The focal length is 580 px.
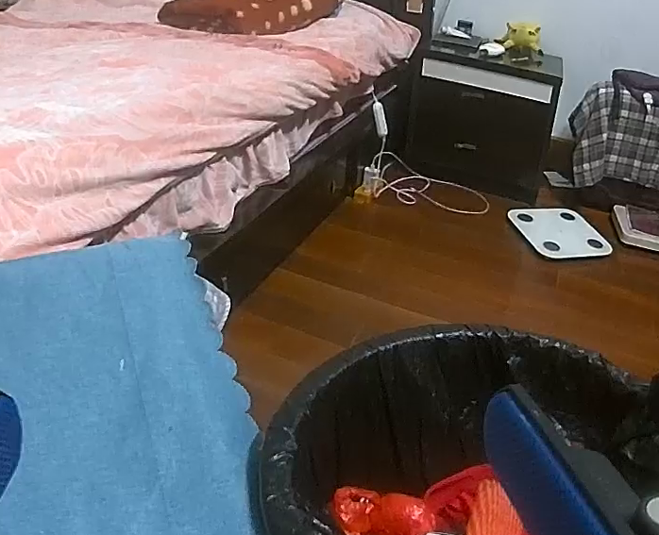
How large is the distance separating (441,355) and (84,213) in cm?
56.8

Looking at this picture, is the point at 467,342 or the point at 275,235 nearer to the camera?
the point at 467,342

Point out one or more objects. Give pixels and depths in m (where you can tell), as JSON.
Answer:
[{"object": "blue cloth", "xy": [25, 394]}, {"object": "dark nightstand", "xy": [488, 113], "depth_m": 1.832}, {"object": "white scale", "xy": [560, 230], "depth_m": 1.765}, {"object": "pink quilt", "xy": [64, 113], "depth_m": 0.891}, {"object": "black liner", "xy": [299, 491], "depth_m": 0.356}]

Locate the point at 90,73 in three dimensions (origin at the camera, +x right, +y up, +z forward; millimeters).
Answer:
(-520, 426, 1142)

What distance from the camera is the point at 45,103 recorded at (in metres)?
0.922

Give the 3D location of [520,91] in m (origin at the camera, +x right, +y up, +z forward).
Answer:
(0.636, 0.556, 1.757)

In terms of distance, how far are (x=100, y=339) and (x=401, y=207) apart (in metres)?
1.443

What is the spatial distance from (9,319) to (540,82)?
170.4 centimetres

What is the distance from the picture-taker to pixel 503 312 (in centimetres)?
140.8

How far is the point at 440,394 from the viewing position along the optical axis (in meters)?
0.506

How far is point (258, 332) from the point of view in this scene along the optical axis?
4.181 feet

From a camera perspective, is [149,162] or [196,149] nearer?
[149,162]

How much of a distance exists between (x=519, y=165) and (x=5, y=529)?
186.5 centimetres

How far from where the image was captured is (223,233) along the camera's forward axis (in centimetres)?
114.9

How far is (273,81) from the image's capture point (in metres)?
1.256

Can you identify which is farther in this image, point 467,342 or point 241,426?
point 467,342

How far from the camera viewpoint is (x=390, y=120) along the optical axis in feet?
6.332

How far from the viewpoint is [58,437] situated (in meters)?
0.385
